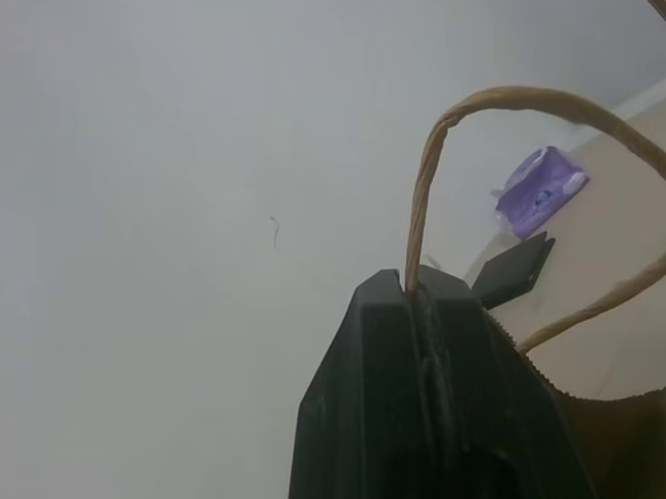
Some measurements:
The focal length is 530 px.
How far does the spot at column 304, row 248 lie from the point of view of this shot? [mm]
712mm
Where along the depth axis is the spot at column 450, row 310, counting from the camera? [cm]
7.2cm
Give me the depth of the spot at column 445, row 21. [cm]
86.3cm
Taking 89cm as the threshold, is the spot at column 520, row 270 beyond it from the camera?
no
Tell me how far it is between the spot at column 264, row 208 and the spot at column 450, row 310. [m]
0.651m
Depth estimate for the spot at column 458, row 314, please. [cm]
7.2cm
